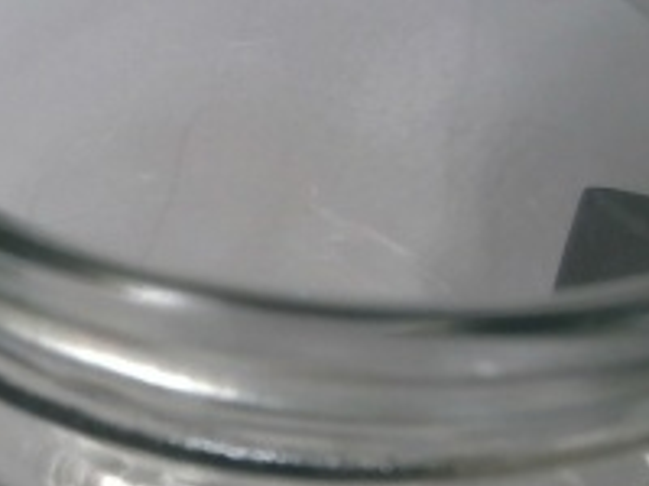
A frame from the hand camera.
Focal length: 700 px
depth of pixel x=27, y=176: 220 mm
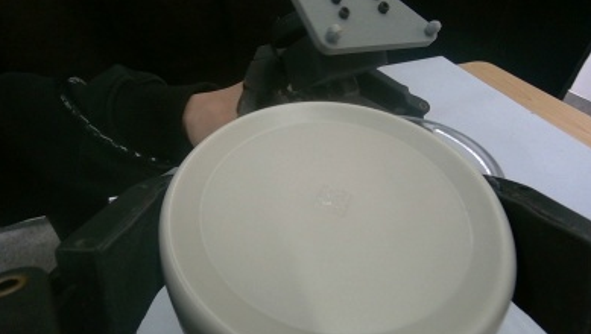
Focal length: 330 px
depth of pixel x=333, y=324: 58 mm
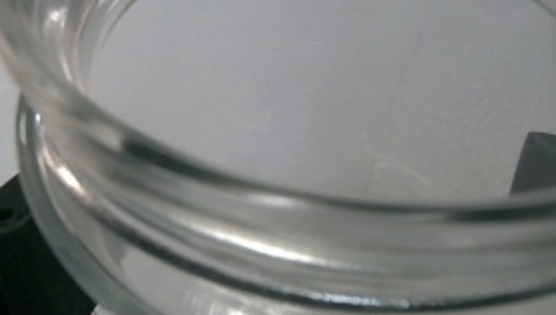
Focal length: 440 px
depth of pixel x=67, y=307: 75 mm
